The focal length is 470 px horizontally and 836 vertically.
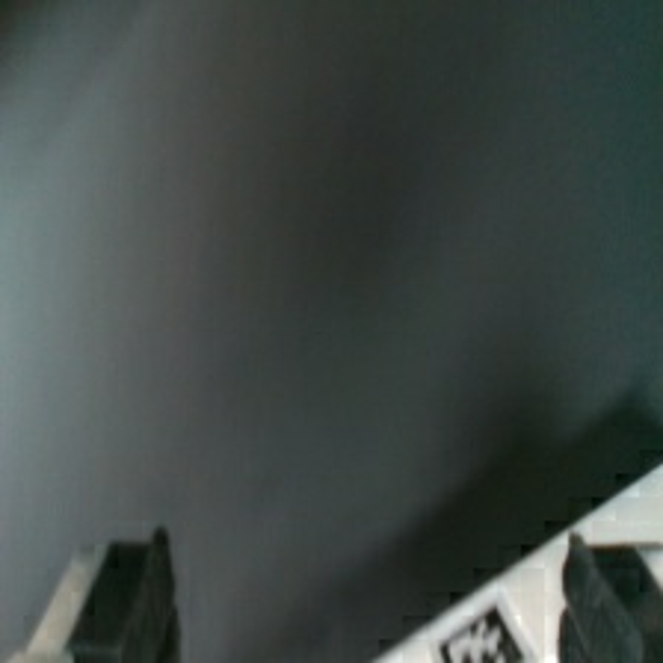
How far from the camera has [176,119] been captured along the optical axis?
5.55 inches

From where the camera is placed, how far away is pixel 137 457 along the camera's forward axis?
0.144 metres

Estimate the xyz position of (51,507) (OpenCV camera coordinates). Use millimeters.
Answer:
(-86, 31, 142)

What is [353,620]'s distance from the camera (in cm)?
15.2

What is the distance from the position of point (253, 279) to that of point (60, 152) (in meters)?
0.059

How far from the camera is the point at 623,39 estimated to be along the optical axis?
0.499ft

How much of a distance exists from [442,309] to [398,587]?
0.053 m

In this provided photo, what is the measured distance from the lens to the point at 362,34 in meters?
0.145

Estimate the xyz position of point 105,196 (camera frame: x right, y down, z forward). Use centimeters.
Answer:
(-6.9, -2.2, 14.0)

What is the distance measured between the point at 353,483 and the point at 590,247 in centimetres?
8.9

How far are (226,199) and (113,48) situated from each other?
4.0cm

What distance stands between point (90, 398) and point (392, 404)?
0.093 m

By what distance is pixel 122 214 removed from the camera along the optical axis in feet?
0.461

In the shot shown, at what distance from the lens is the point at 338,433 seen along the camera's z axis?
15.0cm

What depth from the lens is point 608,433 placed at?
0.517 feet

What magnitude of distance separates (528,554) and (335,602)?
0.065m

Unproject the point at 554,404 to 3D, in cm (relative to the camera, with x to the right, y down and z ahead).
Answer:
(7.3, 1.5, 15.6)

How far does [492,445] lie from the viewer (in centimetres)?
15.4
